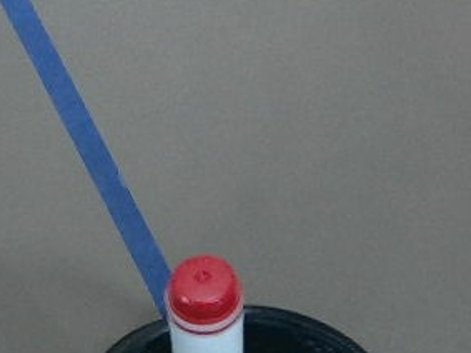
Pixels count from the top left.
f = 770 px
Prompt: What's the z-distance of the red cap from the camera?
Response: Roughly 14.9cm.

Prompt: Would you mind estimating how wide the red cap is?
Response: Best guess: 1.4cm.

